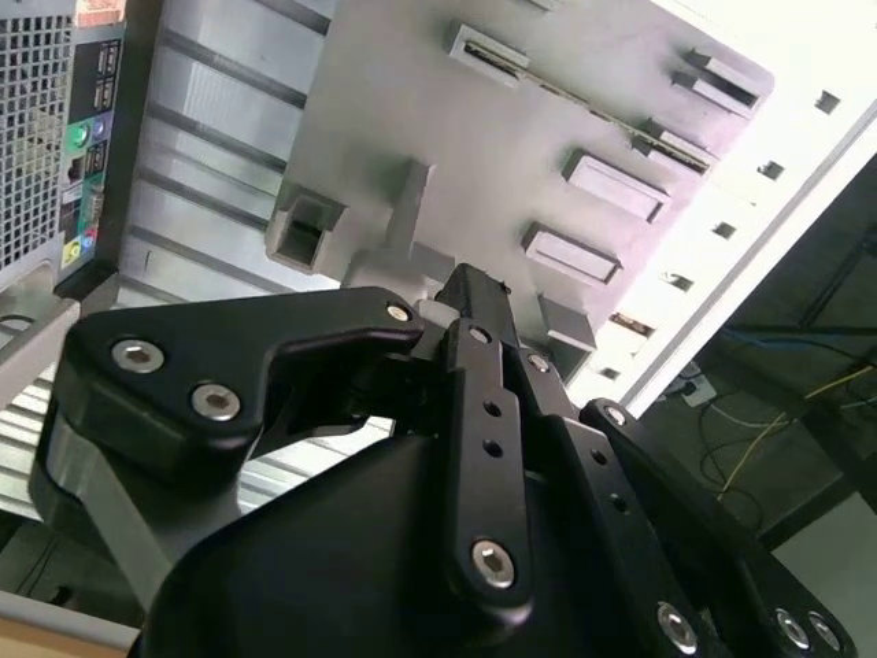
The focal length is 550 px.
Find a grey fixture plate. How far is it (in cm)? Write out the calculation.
Pixel: (391, 102)
Edge pixels: (313, 85), (689, 200)
Span in pixels = √((689 - 313)² + (200 - 85)²) = 393 px
True span ≈ 21.7 cm
Depth = focal length × true span / span in pixels = 550 × 21.7 / 393 = 30.4 cm
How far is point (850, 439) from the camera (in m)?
1.441
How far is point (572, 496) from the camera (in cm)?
8.8
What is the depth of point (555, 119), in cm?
28.7
